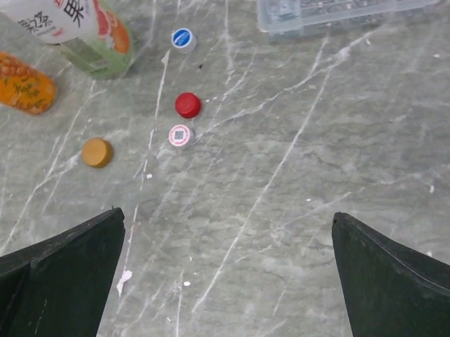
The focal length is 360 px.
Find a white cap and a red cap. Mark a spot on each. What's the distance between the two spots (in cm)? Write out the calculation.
White cap: pixel (183, 40), depth ≈ 47.0 cm
Red cap: pixel (188, 103), depth ≈ 45.3 cm
Gap in the image plane ≈ 8.8 cm
Depth gap = 47.0 - 45.3 = 1.7 cm
Total distance = sqrt(gap in the image plane^2 + depth gap^2) = sqrt(8.8^2 + 1.7^2) = 9.0 cm
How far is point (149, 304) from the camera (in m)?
0.426
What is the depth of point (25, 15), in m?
0.363
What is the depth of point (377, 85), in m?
0.411
